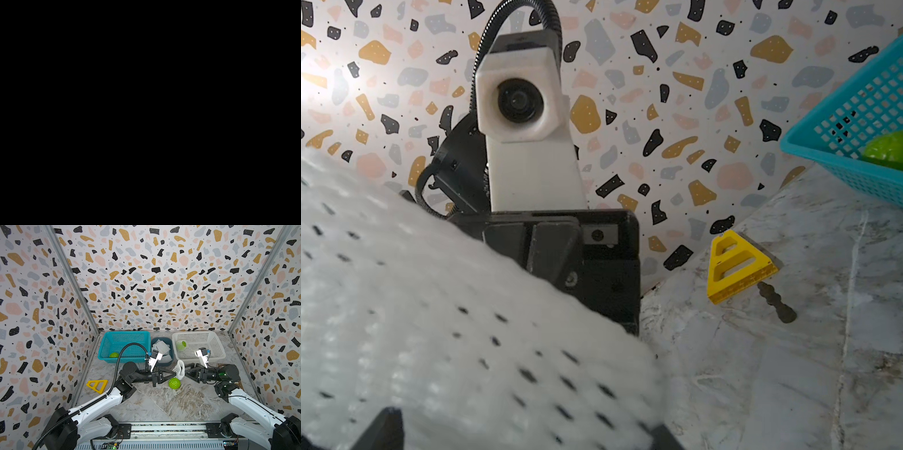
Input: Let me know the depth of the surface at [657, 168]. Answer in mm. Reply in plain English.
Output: Depth: 770 mm.
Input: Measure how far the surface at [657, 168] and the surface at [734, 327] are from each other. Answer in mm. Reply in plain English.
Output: I'd say 310 mm.
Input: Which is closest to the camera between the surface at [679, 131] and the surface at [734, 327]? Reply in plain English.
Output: That's the surface at [734, 327].
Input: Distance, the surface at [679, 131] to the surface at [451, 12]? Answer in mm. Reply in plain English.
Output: Roughly 464 mm.
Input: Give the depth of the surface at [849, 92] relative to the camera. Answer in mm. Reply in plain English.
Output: Looks like 586 mm.
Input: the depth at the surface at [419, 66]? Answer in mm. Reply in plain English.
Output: I'd estimate 664 mm.
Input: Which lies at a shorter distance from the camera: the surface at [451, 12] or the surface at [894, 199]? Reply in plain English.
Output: The surface at [894, 199] sits closer.
